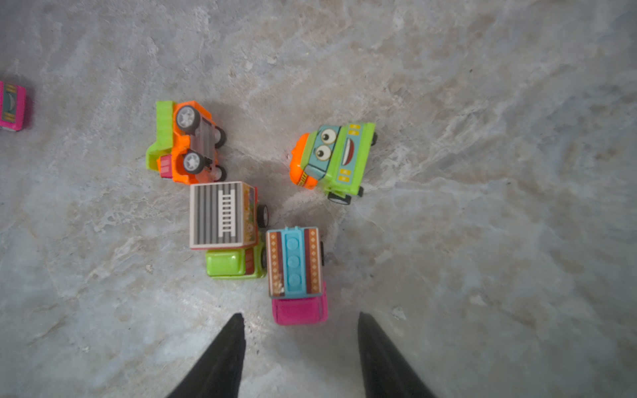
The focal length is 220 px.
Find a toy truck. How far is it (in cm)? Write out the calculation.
Position in the image: (229, 217)
Opposite edges: (228, 278), (229, 182)
Apparent span = √((229 - 228)² + (278 - 182)²) = 96 px
Real span ≈ 4.5 cm
Depth = focal length × real span / apparent span = 220 × 4.5 / 96 = 10.3 cm
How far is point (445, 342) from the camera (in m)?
0.122
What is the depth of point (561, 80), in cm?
13.1
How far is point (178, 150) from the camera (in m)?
0.118
